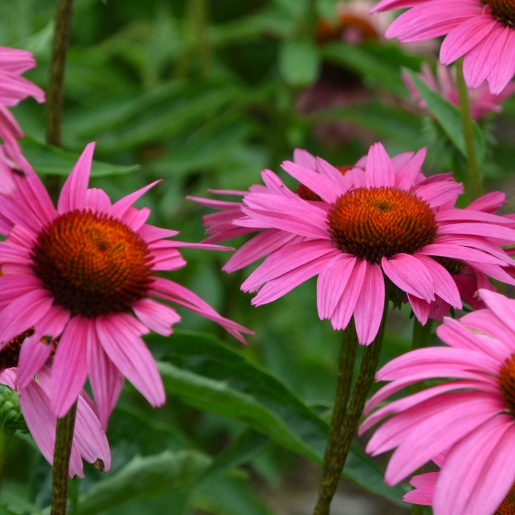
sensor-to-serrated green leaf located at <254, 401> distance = 531 mm
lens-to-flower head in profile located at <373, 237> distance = 441 mm
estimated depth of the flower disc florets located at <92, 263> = 396 mm
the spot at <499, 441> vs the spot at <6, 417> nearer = the spot at <499, 441>
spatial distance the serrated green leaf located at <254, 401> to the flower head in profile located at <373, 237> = 116 mm
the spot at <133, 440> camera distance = 589 mm
